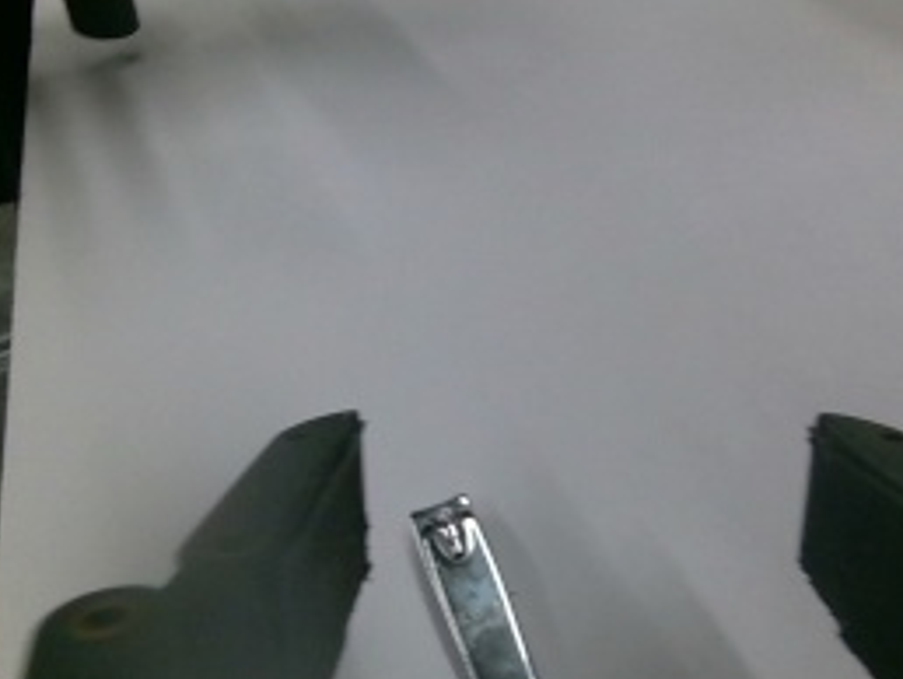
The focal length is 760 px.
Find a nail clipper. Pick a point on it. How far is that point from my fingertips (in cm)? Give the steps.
Where the fingertips would meet: pixel (576, 460), depth ≈ 11.2 cm
Nail clipper: pixel (495, 645), depth ≈ 13.1 cm
Forward = object depth - fingertip depth = 13.1 - 11.2 = 1.9 cm
Right of the fingertips ≈ -1.3 cm
Down from the fingertips ≈ 3.3 cm
Distance = √(forward² + right² + down²) = √(1.9² + (-1.3)² + 3.3²) = 4.0 cm
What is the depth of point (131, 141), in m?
0.259
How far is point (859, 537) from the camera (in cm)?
8.2
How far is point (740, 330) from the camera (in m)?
0.179
